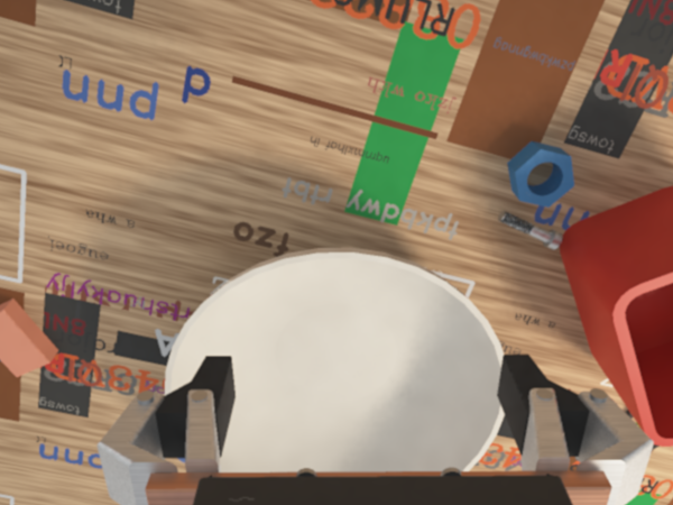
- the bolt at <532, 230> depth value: 28.8 cm
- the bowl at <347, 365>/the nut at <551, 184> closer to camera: the nut
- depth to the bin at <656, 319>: 31.8 cm
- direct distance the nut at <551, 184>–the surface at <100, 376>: 26.7 cm
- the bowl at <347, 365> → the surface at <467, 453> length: 8.0 cm
